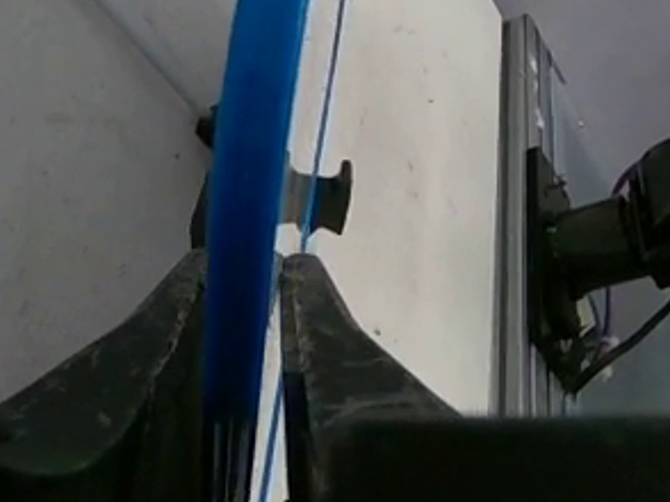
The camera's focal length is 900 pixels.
The surface at (69, 311) has a depth from the camera of 253 mm.
From the lens, the surface at (35, 402) is about 86 mm away.
The image puts the surface at (550, 341) at a depth of 608 mm.
Between the surface at (188, 357) and the surface at (507, 288), the one that lies farther from the camera is the surface at (507, 288).
The distance from the camera to the surface at (324, 147) is 423 mm.
The surface at (1, 306) sits 233 mm from the camera.
